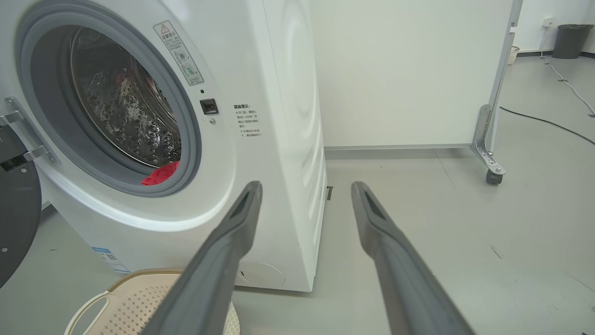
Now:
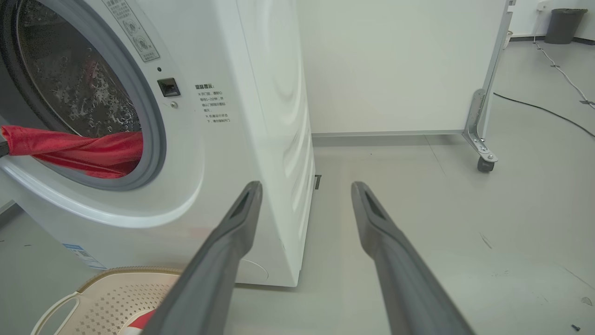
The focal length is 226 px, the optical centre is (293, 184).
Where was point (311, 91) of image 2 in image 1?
[323, 107]
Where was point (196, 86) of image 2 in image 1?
[234, 106]
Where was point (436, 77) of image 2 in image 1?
[443, 94]
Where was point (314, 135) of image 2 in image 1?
[326, 148]
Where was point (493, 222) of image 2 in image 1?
[502, 232]
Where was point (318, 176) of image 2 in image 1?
[329, 187]
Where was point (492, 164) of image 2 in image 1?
[500, 176]
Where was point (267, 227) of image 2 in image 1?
[287, 232]
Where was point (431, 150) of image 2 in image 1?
[440, 162]
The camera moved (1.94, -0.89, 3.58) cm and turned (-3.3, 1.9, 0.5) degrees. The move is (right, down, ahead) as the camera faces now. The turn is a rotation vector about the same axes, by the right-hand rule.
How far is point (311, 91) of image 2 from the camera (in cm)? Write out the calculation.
Match in image 1: (323, 107)
Lens distortion: small
Corrected for the turn = (323, 107) rotated by (3.3, -1.9, -0.5) degrees = (315, 92)
Shift in x = 315 - 311 = 4 px, too small to triangulate
Depth ≈ 86.1 cm
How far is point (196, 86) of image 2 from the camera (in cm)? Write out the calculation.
Match in image 1: (234, 106)
Lens distortion: small
Corrected for the turn = (234, 106) rotated by (3.3, -1.9, -0.5) degrees = (224, 91)
Shift in x = 224 - 196 = 28 px
Pixels from centre = 224 - 293 = -69 px
Depth = (focal length · move right - pixels from centre · move ahead) / shift = (226 · 1.94 - (-69) · 3.58) / 28 = (438.44 - (-247.02)) / 28 = 685.46 / 28 = 24.5 cm
